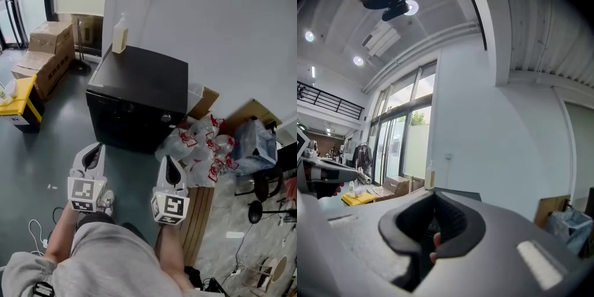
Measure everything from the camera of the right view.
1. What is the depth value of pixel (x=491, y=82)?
1.17 m
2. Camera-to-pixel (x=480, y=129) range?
1.16 m
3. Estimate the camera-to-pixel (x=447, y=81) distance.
1.50 m
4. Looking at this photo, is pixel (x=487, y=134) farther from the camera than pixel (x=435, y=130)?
no
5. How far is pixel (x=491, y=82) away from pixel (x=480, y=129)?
0.86 m
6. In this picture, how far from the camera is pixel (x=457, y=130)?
1.28 m
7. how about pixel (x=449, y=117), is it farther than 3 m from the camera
no
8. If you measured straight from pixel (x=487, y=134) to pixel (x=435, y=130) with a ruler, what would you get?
0.79 m
